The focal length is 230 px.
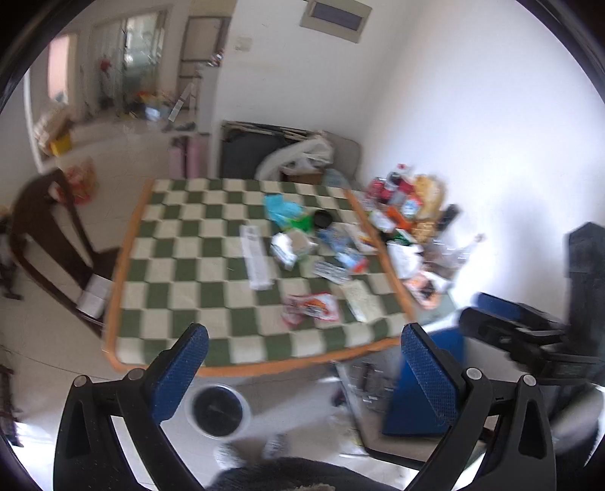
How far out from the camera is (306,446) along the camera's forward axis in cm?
93.3

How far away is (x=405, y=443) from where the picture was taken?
0.567m

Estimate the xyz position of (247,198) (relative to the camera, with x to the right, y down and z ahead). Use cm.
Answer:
(-21.6, -21.6, 83.0)

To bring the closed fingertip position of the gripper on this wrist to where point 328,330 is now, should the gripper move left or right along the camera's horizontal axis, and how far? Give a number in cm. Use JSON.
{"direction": "right", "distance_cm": 6.7}

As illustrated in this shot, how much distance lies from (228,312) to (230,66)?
55.44 inches

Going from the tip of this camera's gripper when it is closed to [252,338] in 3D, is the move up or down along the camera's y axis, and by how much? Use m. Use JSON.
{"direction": "down", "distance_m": 0.172}

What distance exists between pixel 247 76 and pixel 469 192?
1365 mm

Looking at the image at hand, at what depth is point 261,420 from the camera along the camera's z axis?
3.183 feet

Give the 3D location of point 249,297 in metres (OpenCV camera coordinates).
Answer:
(-0.150, 0.112, 0.606)

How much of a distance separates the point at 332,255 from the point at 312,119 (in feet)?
3.400

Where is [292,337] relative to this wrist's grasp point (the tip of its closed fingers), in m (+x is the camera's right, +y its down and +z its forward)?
(-0.032, 0.176, 0.448)

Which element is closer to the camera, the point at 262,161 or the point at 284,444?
the point at 284,444

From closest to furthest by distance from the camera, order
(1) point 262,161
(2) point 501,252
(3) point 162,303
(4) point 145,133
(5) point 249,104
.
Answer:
(3) point 162,303
(2) point 501,252
(5) point 249,104
(1) point 262,161
(4) point 145,133

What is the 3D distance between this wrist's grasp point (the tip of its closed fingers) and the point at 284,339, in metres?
0.476

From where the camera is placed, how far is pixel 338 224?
2.942 feet

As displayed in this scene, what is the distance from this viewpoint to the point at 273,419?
99.0 cm

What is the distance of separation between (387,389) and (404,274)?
0.513 metres

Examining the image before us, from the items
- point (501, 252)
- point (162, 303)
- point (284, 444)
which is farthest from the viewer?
point (284, 444)

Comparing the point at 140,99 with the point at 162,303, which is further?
the point at 140,99

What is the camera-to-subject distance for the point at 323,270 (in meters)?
0.738

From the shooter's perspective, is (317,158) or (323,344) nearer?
(323,344)

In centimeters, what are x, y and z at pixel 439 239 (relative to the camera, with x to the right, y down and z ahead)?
(58.2, -7.3, 87.9)

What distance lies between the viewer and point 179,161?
135.3 cm

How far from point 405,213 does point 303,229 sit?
0.427 metres

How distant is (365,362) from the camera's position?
89.7 centimetres

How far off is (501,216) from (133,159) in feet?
9.486

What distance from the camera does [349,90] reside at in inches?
47.05
